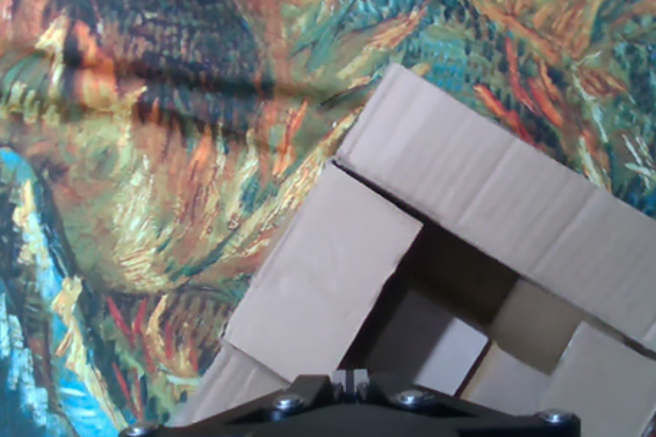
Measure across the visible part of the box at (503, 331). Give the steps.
Physical size ≈ 20.4 cm
Edge pixels: (301, 208), (647, 419)
Size in the image = √((647 − 301)² + (419 − 208)²) = 405 px
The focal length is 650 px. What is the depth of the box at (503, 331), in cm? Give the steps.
Depth = focal length × physical size ÷ size in the image = 650 × 20.4 ÷ 405 = 32.7 cm
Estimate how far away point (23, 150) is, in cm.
45.7
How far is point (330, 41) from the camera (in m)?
0.455
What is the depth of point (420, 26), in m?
0.455
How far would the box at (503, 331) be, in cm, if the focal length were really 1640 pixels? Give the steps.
Depth = focal length × physical size ÷ size in the image = 1640 × 20.4 ÷ 405 = 82.6 cm
